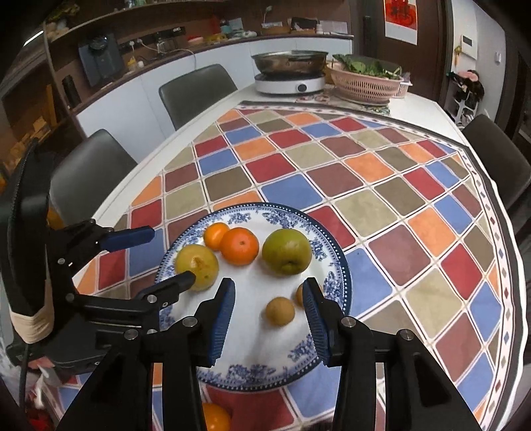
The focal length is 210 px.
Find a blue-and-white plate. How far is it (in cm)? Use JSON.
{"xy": [252, 364], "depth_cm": 15.7}
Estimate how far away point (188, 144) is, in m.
0.435
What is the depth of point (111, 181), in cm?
60.9
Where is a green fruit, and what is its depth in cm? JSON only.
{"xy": [286, 251], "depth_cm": 18.5}
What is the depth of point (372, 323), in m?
0.171
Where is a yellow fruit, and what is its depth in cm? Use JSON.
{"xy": [197, 267], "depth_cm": 18.7}
